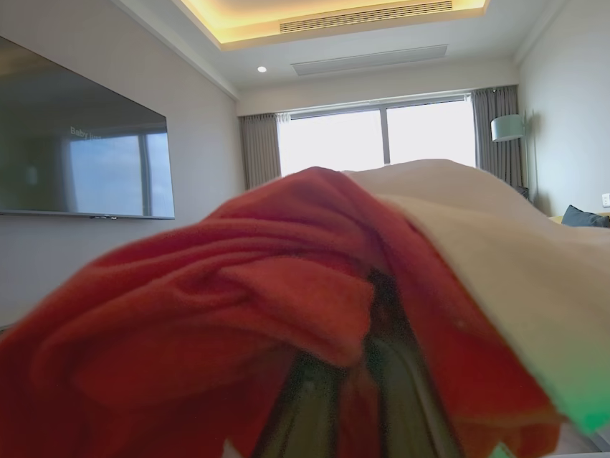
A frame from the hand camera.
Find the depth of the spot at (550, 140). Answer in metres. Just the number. 2.698
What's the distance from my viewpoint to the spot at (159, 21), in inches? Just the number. 106.5
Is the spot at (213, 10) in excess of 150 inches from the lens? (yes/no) no
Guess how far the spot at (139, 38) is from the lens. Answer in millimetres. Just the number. 2543
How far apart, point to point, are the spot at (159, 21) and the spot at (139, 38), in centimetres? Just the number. 27.6
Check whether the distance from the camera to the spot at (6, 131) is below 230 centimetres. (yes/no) yes
